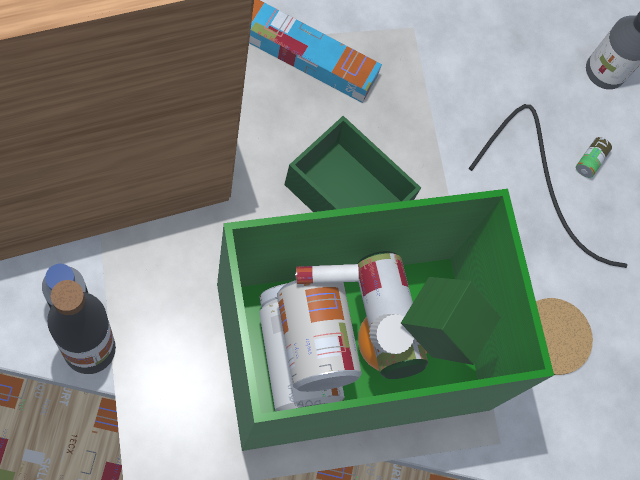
<question>How much distance separates the camera from the cap at (390, 334)? Write numbers in words.</question>
<answer>one hundred two centimetres</answer>
<question>How much distance separates the camera from the battery at (594, 157)? Write numbers in words.</question>
<answer>one hundred twenty-eight centimetres</answer>
<question>How much distance separates the camera from the bin at (347, 172)? Write numbers in words.</question>
<answer>one hundred twenty-six centimetres</answer>
<question>How much distance separates the camera from the surface at (628, 428)? Write numbers in words.</question>
<answer>one hundred twenty centimetres</answer>
<question>How much distance separates the camera from the surface at (145, 205)? Write numbers in words.</question>
<answer>one hundred fifteen centimetres</answer>
<question>How much distance separates the camera from the surface at (476, 162)? Write numbers in words.</question>
<answer>one hundred twenty-eight centimetres</answer>
